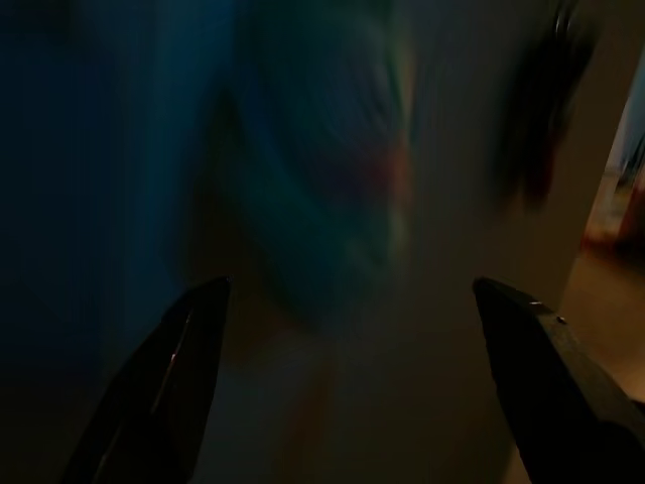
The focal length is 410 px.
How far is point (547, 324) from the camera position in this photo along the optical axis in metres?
0.079

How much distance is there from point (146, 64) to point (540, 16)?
0.690 feet

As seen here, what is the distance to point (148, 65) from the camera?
10.6cm

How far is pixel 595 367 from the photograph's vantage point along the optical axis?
0.070 meters

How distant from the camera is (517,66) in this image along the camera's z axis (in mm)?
221

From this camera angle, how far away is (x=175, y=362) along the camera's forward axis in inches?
2.95

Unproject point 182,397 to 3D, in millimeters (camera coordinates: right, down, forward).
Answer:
(-26, 29, 76)

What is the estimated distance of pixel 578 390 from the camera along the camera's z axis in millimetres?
67

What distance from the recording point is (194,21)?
10.9cm

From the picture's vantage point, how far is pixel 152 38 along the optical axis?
0.345 feet

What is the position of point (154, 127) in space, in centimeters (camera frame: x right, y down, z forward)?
(-4.6, -3.0, 11.1)

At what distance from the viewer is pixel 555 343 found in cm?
7.5

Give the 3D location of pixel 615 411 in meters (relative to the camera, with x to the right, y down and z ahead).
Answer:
(0.044, 0.026, 0.062)
